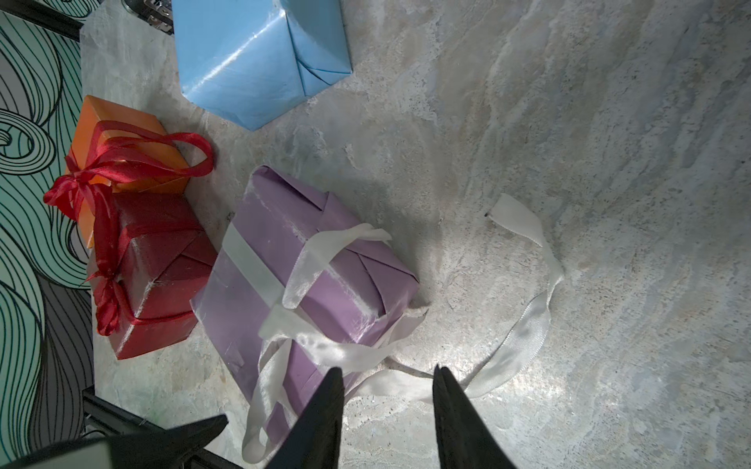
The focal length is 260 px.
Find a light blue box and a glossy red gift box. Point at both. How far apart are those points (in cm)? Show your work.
Light blue box: at (262, 52), depth ~ 20.7 cm
Glossy red gift box: at (170, 256), depth ~ 29.3 cm
Difference in the image plane ~ 21.1 cm
Depth difference = 29.3 - 20.7 = 8.6 cm
Distance = sqrt(difference in the image plane**2 + depth difference**2) = sqrt(21.1**2 + 8.6**2) = 22.8 cm
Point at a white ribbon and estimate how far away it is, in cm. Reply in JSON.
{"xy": [288, 324], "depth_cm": 16.3}
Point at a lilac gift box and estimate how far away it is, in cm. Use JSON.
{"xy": [358, 297], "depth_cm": 15.4}
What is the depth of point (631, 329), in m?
0.159
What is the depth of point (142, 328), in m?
0.296
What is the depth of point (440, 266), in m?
0.210
